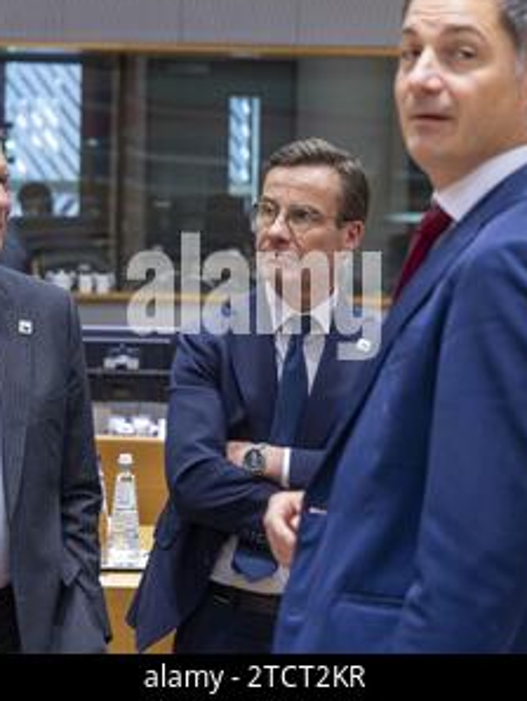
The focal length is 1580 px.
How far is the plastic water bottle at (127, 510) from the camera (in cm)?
400.4
